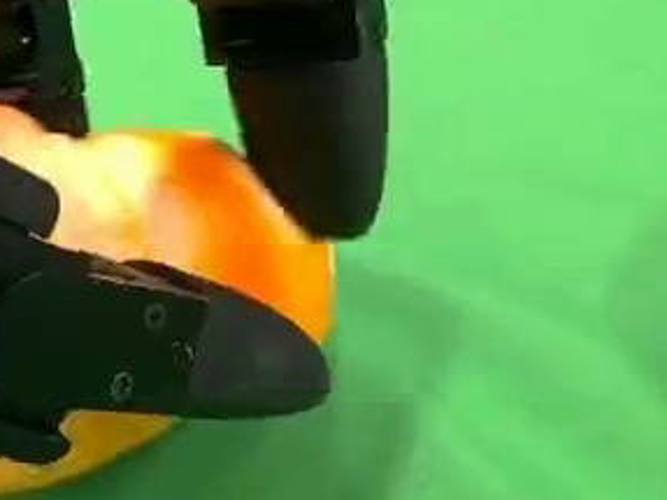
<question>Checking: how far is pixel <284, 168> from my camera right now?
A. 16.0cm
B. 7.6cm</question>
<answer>A</answer>
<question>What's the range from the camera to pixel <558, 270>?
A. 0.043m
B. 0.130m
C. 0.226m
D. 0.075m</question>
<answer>C</answer>
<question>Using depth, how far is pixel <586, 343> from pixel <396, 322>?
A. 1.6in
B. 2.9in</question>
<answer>A</answer>
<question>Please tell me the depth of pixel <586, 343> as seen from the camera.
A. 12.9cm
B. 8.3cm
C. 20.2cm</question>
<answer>C</answer>
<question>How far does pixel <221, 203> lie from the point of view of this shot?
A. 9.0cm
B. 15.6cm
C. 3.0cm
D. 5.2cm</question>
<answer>B</answer>
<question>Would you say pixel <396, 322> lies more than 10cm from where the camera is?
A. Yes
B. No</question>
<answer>A</answer>
